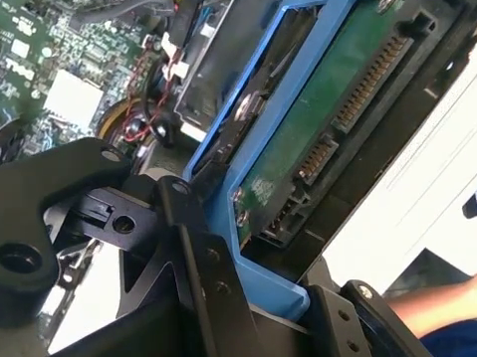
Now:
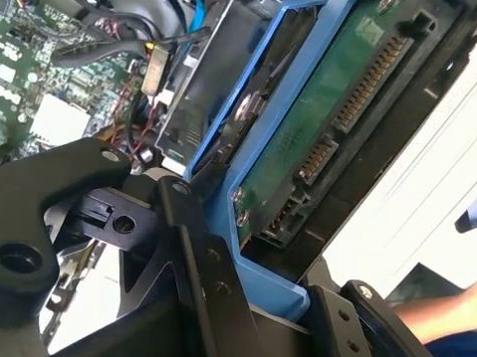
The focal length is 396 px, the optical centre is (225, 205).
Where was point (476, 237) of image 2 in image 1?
out of view
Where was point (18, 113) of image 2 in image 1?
[31, 89]
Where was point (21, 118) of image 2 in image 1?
[34, 94]
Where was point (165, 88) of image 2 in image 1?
[181, 60]
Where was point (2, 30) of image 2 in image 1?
[17, 4]
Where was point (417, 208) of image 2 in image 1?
[427, 190]
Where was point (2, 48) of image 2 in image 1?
[16, 22]
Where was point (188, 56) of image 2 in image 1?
[206, 25]
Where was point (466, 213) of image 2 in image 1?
[474, 197]
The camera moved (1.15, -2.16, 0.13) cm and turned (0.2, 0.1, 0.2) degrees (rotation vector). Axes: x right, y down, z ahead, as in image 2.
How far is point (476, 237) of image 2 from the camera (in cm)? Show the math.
Match in image 1: out of view, so can't triangulate
Estimated depth ~ 62.9 cm
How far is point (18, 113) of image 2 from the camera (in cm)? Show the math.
Match in image 1: (31, 89)
Lens distortion: small
With the camera's turn undone = (31, 89) rotated by (-0.2, -0.1, -0.2) degrees = (30, 91)
Shift in y = 91 - 113 = -22 px
Pixels from centre = 91 - 205 = -114 px
Depth = (focal length * move down - pixels from centre * move ahead) / shift = (396 * (-2.16) - (-114) * 0.13) / (-22) = (-855.36 - (-14.82)) / (-22) = -840.54 / (-22) = 38.2 cm
